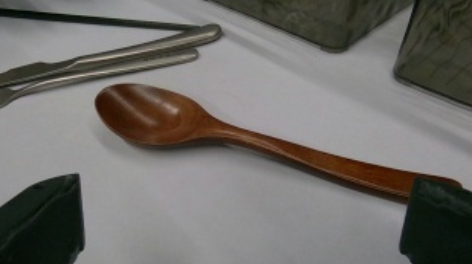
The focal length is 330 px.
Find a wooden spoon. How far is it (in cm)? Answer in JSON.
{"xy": [205, 127], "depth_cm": 17.0}
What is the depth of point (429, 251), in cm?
8.2
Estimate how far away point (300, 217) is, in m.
0.140
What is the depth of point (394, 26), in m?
0.222
